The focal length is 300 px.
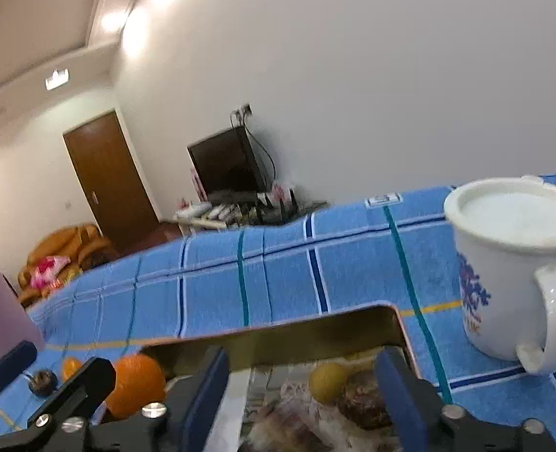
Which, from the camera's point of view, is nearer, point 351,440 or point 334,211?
point 351,440

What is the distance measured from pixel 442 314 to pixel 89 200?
4.66 metres

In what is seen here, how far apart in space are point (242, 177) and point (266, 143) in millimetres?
265

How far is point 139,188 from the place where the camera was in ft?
13.91

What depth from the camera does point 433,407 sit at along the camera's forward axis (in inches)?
2.58

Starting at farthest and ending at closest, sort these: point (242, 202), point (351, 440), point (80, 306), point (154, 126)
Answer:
point (154, 126)
point (242, 202)
point (80, 306)
point (351, 440)

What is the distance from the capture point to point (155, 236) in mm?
4145

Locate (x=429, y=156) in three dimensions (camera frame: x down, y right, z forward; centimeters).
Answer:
(-29.4, 58.6, 104.9)

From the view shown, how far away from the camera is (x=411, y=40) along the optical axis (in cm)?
86.5

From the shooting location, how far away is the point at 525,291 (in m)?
0.11

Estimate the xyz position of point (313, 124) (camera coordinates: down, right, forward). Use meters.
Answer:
(-0.516, 0.171, 1.439)

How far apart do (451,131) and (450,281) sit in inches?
37.41

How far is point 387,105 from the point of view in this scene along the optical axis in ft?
3.56

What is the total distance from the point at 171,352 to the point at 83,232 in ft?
13.10

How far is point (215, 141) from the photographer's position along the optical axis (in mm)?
1922

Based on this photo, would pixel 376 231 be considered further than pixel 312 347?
Yes

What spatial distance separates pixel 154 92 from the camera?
106.35 inches

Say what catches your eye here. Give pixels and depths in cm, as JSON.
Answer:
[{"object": "small yellow fruit", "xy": [325, 380], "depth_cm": 15.8}, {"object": "white mug", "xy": [515, 276], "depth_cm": 11.2}, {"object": "dark round fruit", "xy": [363, 404], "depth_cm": 12.9}]
